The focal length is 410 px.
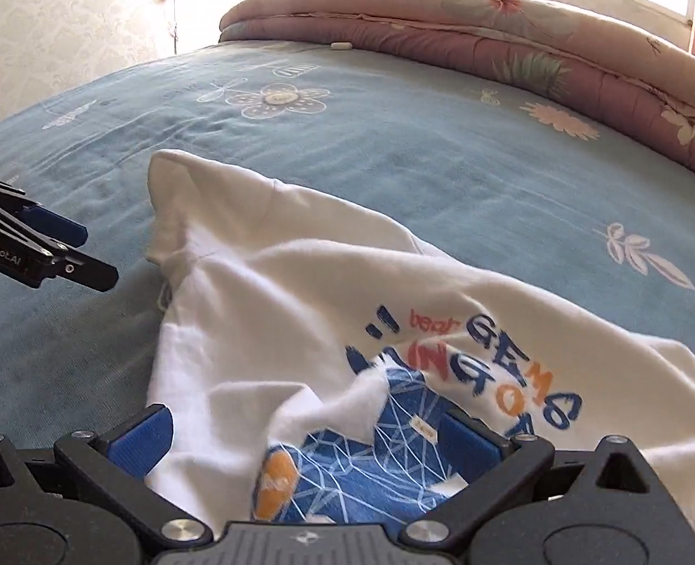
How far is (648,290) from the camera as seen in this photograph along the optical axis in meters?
0.30

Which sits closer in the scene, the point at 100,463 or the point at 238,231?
the point at 100,463

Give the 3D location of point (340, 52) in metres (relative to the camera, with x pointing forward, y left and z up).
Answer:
(0.901, 0.005, 0.561)

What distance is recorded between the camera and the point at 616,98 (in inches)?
24.75

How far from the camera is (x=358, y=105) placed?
57.9 centimetres

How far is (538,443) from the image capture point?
0.269ft

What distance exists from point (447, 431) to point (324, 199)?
0.678 ft

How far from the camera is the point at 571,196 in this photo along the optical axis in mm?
416

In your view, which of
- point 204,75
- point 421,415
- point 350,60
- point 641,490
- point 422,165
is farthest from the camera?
point 350,60

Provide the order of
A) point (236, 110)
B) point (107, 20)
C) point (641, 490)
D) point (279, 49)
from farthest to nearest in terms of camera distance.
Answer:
point (107, 20)
point (279, 49)
point (236, 110)
point (641, 490)

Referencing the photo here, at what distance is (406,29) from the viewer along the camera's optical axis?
2.824 feet

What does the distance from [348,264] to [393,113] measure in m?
0.39

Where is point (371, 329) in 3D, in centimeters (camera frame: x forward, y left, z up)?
(24.2, -1.4, -2.7)

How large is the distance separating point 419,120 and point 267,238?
359mm

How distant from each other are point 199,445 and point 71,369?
13.2 cm

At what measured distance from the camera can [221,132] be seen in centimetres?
50.4

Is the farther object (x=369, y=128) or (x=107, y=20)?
(x=107, y=20)

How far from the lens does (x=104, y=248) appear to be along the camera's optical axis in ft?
1.05

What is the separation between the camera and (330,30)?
3.203 ft

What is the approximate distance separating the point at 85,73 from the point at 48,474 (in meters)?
1.82

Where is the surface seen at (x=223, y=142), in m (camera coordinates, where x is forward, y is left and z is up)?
(0.476, 0.149, 0.176)

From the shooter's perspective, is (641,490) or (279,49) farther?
(279,49)

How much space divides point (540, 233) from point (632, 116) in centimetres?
54.0
